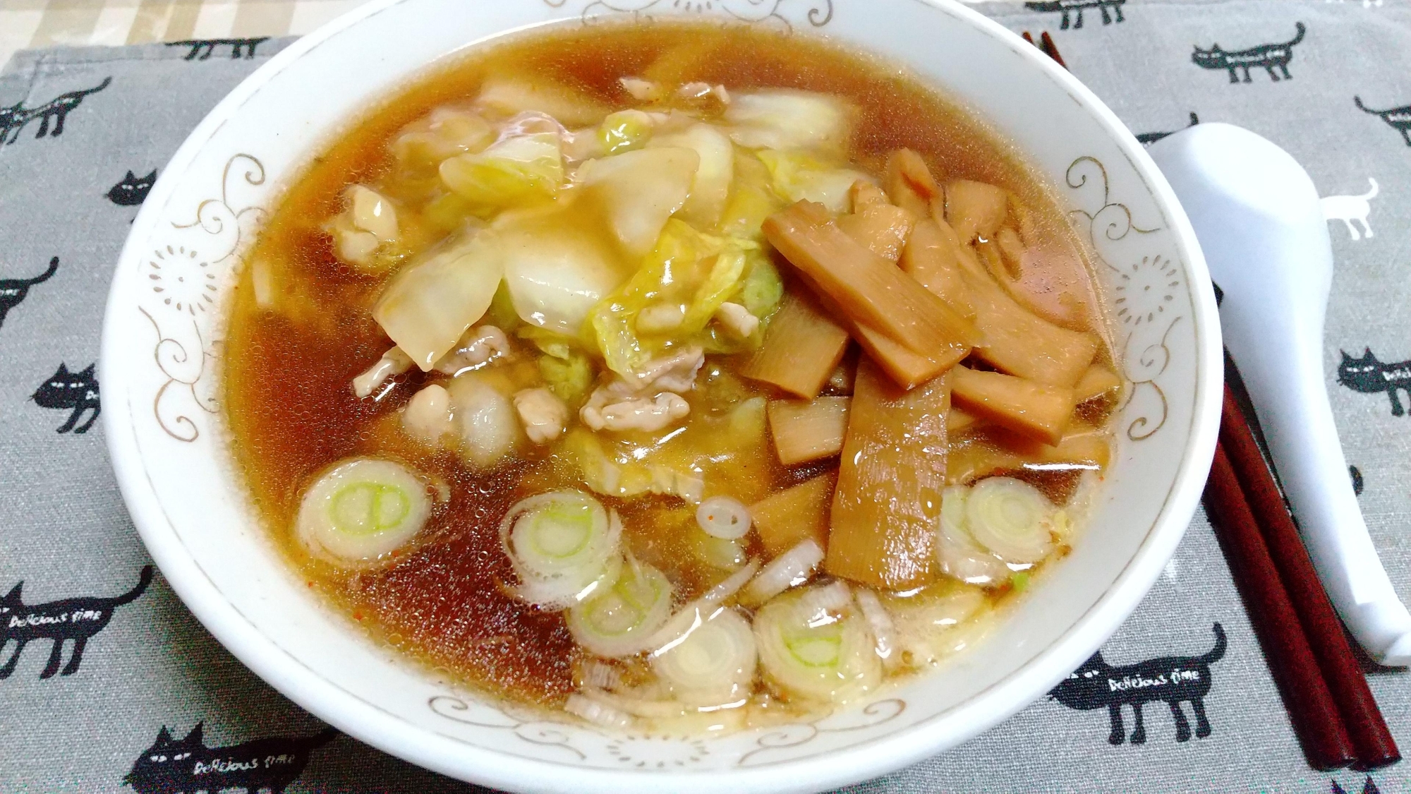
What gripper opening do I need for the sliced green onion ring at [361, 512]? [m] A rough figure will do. 0.02 metres
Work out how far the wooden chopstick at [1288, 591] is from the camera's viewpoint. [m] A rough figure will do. 0.20 metres
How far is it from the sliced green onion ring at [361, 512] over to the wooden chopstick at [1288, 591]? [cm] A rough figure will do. 20 centimetres
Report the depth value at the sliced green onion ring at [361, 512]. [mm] 186 millimetres
